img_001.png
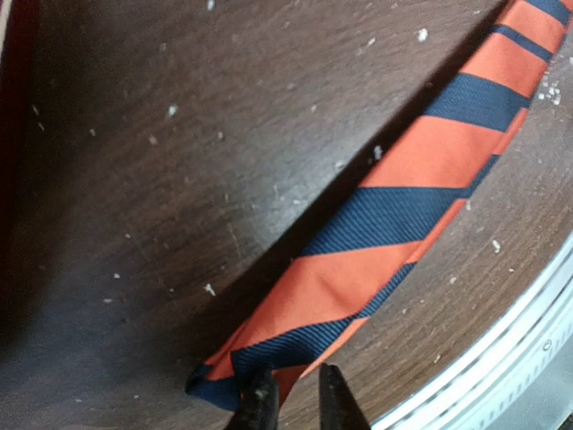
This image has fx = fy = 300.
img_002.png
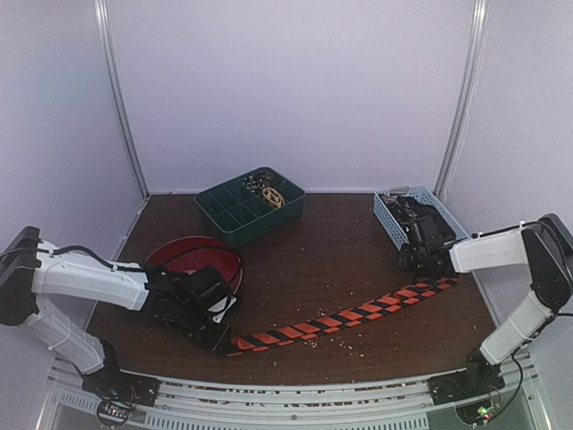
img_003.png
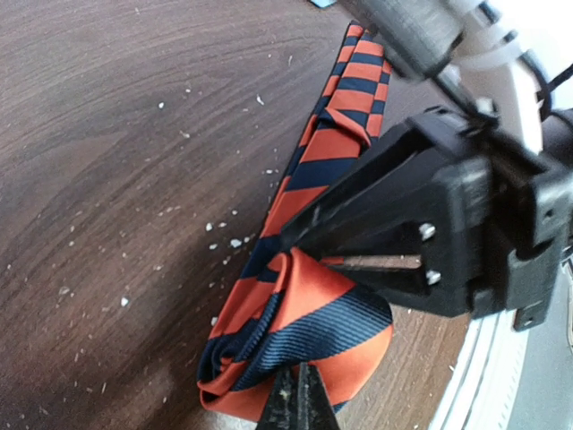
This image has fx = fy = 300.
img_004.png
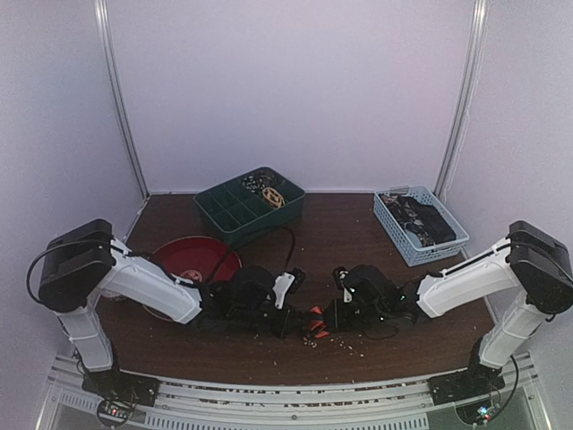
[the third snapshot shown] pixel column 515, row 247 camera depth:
3 inches
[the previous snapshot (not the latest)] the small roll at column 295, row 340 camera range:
4 inches
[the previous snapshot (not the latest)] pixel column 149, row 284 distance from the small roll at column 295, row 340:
3 inches
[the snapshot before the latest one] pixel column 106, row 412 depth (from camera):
4 inches
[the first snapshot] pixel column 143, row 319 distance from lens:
3 inches
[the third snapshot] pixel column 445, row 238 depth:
3 inches
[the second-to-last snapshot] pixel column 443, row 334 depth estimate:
8 inches
